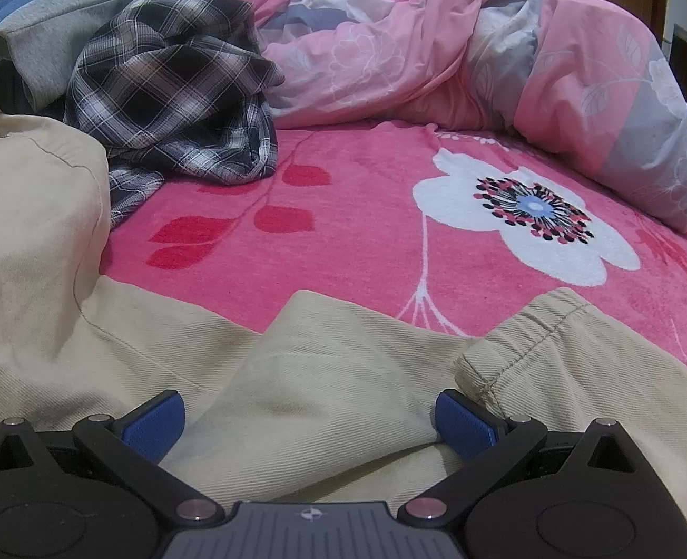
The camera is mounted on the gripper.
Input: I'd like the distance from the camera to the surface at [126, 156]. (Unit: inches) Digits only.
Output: 11.8
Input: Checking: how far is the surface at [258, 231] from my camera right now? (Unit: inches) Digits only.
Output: 10.6
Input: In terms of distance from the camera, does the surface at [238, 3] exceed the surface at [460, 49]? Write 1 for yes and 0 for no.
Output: 0
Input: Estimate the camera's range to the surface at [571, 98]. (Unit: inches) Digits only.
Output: 17.0
